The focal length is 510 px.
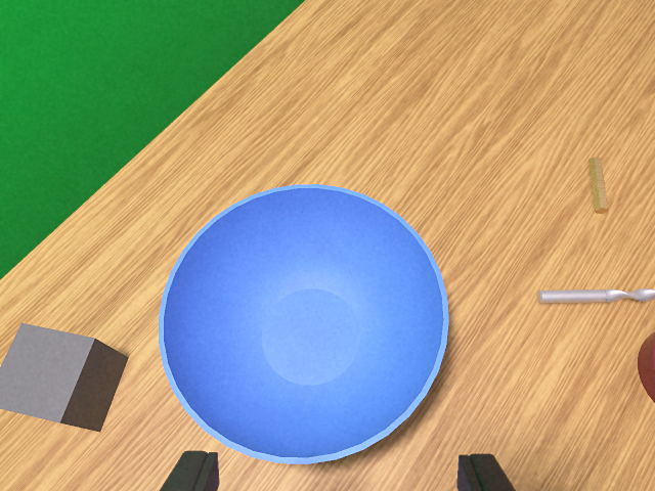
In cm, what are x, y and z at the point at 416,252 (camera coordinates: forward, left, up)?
(31.0, -5.4, -0.4)

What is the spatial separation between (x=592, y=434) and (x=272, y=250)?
0.759 feet

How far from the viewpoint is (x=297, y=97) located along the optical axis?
43.8 cm

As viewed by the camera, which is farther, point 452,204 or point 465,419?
point 452,204

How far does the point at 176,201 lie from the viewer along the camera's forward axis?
39.9 centimetres

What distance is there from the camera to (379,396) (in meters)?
0.305

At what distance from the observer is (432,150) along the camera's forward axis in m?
0.406

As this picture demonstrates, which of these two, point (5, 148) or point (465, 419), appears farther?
point (5, 148)

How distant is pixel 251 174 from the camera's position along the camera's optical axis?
1.332 feet

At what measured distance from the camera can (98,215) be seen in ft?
1.304

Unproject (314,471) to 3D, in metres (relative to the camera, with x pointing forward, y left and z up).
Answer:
(0.309, 0.008, -0.137)

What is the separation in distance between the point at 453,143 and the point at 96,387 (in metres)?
0.310

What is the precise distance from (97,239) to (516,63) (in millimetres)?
374

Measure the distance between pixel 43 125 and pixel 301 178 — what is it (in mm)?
464

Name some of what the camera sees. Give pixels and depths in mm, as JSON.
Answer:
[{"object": "bowl", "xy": [303, 323], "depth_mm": 346}, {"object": "cube", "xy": [60, 376], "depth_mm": 293}]

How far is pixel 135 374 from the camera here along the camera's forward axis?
0.341 m

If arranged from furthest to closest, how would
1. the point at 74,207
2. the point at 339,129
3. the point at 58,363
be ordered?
the point at 74,207
the point at 339,129
the point at 58,363

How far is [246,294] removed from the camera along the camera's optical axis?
34.8 centimetres
